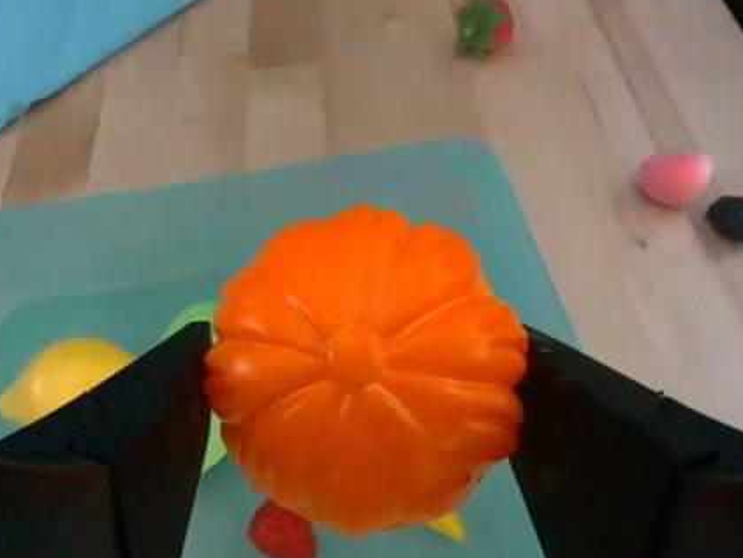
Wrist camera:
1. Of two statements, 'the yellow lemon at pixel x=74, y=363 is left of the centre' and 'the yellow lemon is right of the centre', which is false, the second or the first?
the second
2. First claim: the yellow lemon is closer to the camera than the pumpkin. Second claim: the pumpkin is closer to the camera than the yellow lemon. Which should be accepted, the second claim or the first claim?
the second claim
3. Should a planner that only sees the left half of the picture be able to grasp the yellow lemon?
yes
